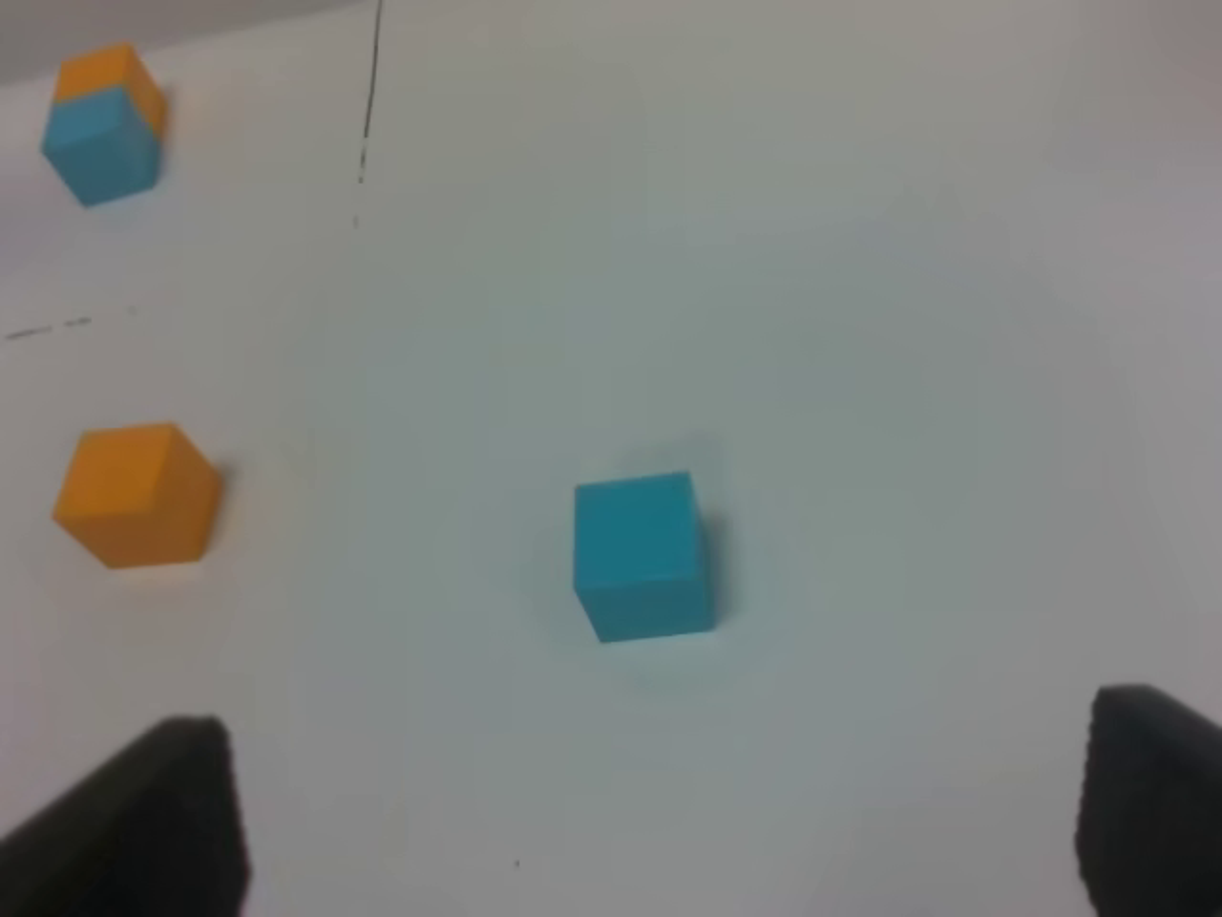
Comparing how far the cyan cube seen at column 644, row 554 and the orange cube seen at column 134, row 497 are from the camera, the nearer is the cyan cube.
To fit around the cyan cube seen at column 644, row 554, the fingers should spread 4 cm.
